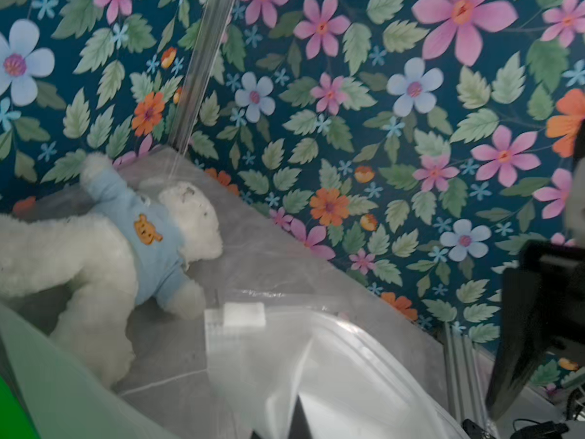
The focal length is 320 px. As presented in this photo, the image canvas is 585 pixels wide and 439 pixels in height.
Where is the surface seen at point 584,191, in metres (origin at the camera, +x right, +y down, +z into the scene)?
(0.121, -0.011, 0.137)

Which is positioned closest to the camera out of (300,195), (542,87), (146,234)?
(146,234)

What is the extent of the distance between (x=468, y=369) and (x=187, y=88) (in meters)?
0.791

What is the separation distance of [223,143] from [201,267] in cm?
31.1

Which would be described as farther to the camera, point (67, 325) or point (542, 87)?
point (542, 87)

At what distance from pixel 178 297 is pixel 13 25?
31.7 cm

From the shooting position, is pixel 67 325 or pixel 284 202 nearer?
pixel 67 325

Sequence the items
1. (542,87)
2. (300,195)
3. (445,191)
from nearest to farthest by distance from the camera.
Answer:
1. (542,87)
2. (445,191)
3. (300,195)

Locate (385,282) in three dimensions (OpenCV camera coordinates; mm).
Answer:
(213, 138, 748)

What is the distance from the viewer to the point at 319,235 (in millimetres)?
748

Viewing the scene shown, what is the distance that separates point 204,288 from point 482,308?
1.931ft

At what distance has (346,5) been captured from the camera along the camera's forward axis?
21.44 inches

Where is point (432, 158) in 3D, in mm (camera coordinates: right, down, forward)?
(260, -105, 610)

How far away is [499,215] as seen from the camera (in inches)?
24.15

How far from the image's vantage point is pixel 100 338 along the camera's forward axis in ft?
0.965

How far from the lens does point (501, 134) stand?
1.832 ft

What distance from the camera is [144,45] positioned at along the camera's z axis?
0.493 metres

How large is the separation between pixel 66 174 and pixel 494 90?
69.0 cm

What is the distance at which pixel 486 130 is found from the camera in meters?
0.563

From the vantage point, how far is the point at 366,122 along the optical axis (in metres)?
0.617

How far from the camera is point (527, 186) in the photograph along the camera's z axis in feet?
1.890

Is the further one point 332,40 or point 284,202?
point 284,202

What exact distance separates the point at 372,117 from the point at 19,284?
0.560 metres
